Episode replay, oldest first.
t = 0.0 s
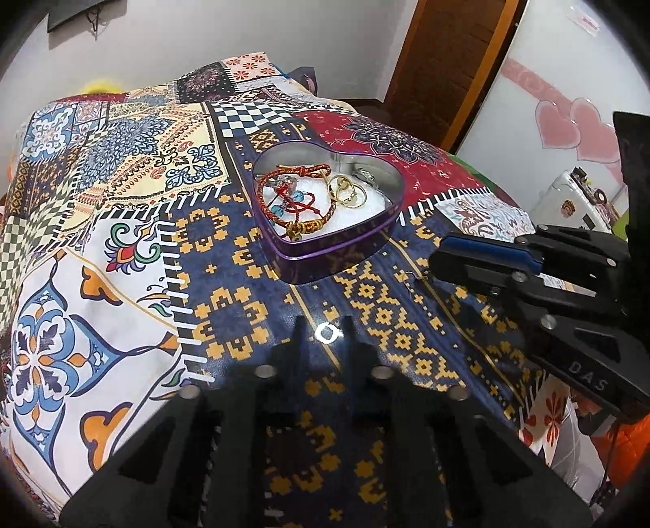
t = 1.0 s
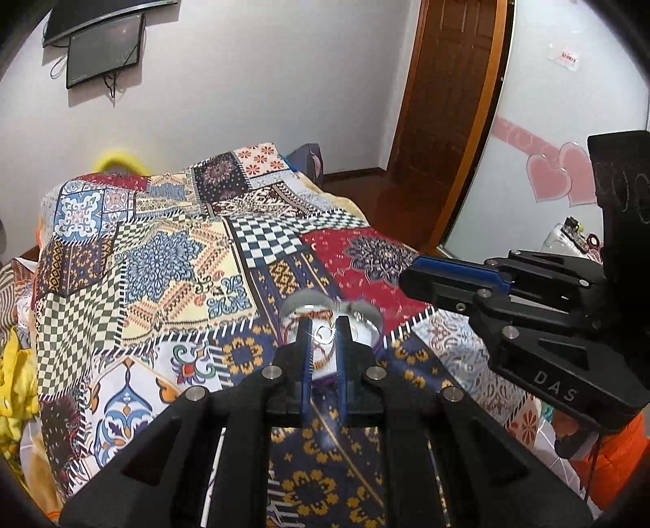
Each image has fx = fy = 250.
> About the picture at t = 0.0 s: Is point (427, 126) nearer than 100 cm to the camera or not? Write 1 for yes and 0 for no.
0
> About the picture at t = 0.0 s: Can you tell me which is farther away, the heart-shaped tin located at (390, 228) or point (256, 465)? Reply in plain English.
Comparing how far the heart-shaped tin located at (390, 228) and point (256, 465) are from the camera, the farther is the heart-shaped tin located at (390, 228).
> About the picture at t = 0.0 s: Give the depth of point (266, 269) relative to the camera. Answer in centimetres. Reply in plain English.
Point (266, 269) lies at roughly 14.3 cm from the camera.
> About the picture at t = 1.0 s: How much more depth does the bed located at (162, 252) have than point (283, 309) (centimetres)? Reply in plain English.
Depth-wise, the bed located at (162, 252) exceeds point (283, 309) by 5.8 cm.
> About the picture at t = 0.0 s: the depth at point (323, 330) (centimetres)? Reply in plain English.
The distance between the lens and point (323, 330) is 12.5 cm.
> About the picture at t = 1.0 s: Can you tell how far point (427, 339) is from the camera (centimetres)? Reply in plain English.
From where the picture was taken, point (427, 339) is about 23.5 cm away.
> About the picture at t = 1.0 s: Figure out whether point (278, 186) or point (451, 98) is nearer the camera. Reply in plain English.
Between point (451, 98) and point (278, 186), the lens is nearest to point (278, 186).
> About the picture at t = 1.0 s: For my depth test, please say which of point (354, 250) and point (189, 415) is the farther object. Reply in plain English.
From the camera's viewpoint, the farther of point (354, 250) and point (189, 415) is point (354, 250).
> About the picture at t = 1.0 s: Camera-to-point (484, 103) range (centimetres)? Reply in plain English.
The picture puts point (484, 103) at a depth of 74.1 cm.
